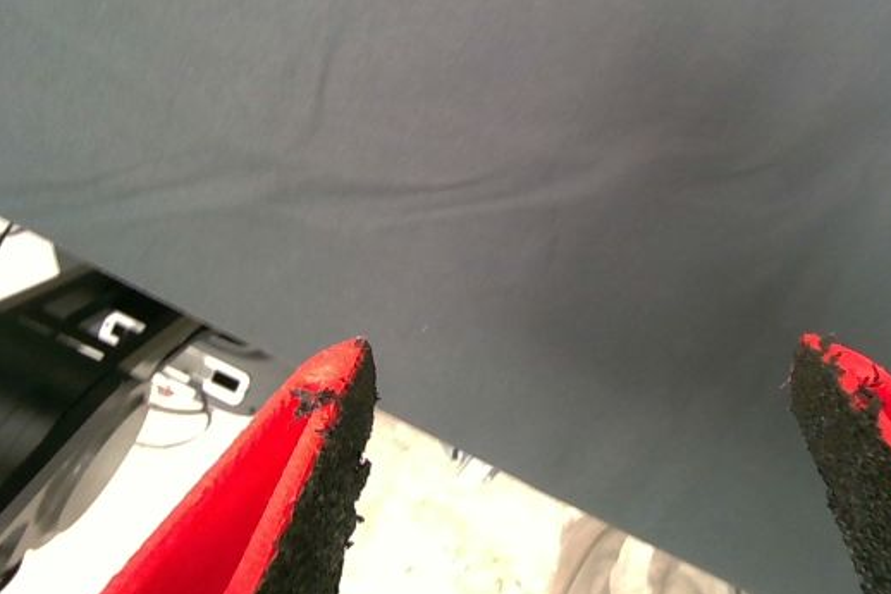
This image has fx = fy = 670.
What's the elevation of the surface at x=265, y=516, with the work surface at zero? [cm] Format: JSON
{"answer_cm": 13.2}
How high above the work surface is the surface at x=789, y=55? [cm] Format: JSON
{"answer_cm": 0.0}
